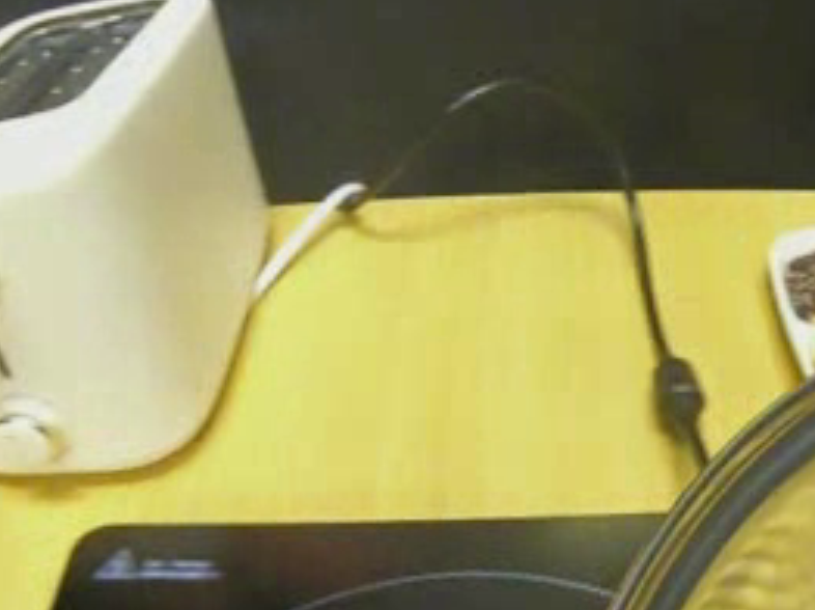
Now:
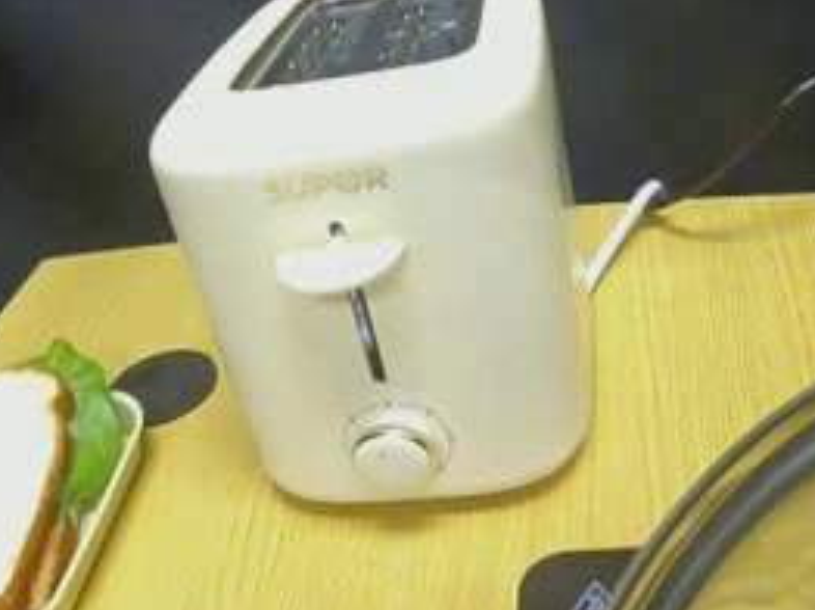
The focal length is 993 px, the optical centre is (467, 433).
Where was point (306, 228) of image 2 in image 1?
out of view
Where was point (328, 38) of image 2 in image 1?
[21, 72]
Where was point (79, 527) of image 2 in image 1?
out of view
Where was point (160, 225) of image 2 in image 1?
out of view
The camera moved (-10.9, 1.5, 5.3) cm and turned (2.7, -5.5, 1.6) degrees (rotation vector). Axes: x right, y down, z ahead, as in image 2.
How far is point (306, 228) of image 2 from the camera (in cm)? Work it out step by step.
Match in image 1: out of view, so can't triangulate
Depth ≈ 26.5 cm
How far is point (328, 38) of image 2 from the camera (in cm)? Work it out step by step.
Match in image 1: (21, 72)
Lens distortion: too large to triangulate
Depth ≈ 31.4 cm
